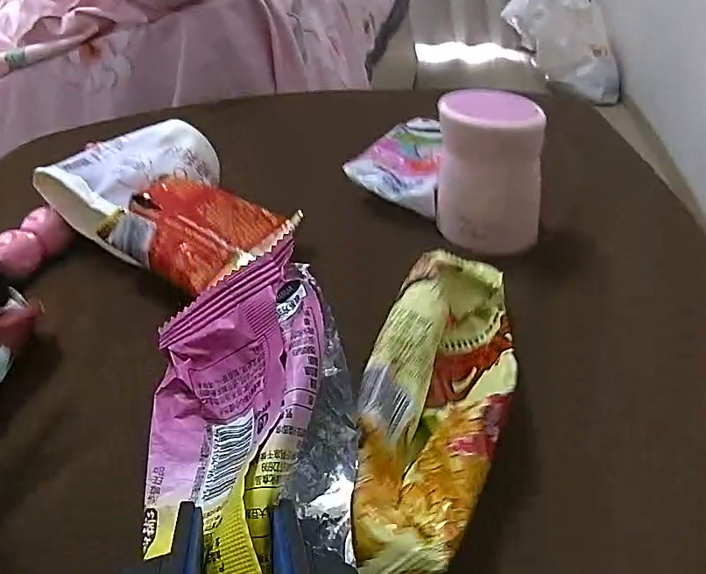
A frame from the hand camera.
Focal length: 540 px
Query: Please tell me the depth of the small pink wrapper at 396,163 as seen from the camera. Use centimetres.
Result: I'd estimate 31.4 cm.
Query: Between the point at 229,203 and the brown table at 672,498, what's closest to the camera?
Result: It's the brown table at 672,498.
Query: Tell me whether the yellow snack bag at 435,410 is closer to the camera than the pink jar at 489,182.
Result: yes
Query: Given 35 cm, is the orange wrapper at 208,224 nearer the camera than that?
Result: yes
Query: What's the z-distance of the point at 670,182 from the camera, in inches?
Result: It's roughly 46.2 in from the lens.
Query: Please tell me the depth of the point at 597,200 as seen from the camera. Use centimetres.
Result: Depth: 29.5 cm.
